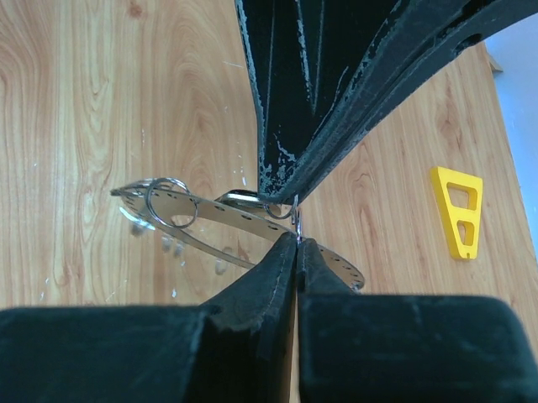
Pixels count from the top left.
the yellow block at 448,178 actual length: 12.3 centimetres.
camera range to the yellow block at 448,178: 50.6 centimetres.
